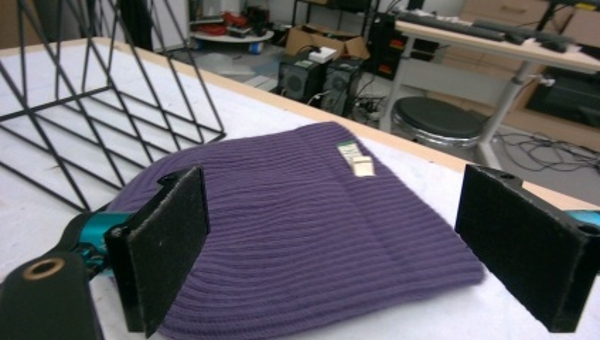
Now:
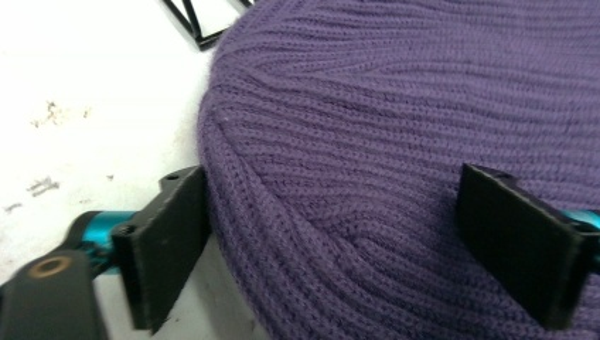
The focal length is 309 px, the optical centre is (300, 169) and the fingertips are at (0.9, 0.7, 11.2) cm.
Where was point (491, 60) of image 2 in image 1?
[249, 184]
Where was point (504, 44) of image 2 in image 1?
[256, 175]
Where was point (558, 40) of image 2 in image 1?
[281, 167]
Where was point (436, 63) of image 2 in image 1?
[223, 192]
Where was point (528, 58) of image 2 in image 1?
[266, 179]
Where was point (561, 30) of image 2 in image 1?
[282, 163]
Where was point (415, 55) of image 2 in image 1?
[213, 191]
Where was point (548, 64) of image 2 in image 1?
[277, 177]
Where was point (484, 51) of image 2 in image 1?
[246, 181]
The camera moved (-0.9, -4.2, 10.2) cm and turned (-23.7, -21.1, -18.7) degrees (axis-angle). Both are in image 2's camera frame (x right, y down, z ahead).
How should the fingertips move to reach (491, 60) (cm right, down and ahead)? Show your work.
Same point in image 1: (249, 184)
Lens distortion: small
Corrected for the turn = (249, 184) rotated by (23.7, 21.1, 18.7) degrees = (385, 52)
Disparity in x = 385 − 491 = -106 px
Pixels from centre = 385 − 300 = 85 px
Depth = (focal length × move right − pixels from centre × move ahead) ÷ disparity = (309 × (-0.9) − 85 × 10.2) ÷ (-106) = (-278.1 − 867) ÷ (-106) = -1145.1 ÷ (-106) = 10.8 cm
Right of the camera ≈ 6.8 cm
Down from the camera ≈ -3.9 cm
From the fingertips = (right, down, depth) − fingertips = (6.8, -3.9, 10.8) − (0.9, 0.7, 11.2) = (5.9, -4.6, -0.4) cm
Between the fingers? no
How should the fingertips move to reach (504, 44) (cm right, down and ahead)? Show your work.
Same point in image 1: (256, 175)
Lens distortion: small
Corrected for the turn = (256, 175) rotated by (23.7, 21.1, 18.7) degrees = (396, 44)
Disparity in x = 396 − 504 = -108 px
Pixels from centre = 396 − 300 = 96 px
Depth = (focal length × move right − pixels from centre × move ahead) ÷ disparity = (309 × (-0.9) − 96 × 10.2) ÷ (-108) = (-278.1 − 979.2) ÷ (-108) = -1257.3 ÷ (-108) = 11.6 cm
Right of the camera = (x − centre x) × depth ÷ focal length = (504 − 300) × 11.6 ÷ 309 = 7.7 cm
Down from the camera = (y − centre y) × depth ÷ focal length = (44 − 169) × 11.6 ÷ 309 = -4.7 cm
From the fingertips = (right, down, depth) − fingertips = (7.7, -4.7, 11.6) − (0.9, 0.7, 11.2) = (6.8, -5.4, 0.4) cm
Between the fingers? no
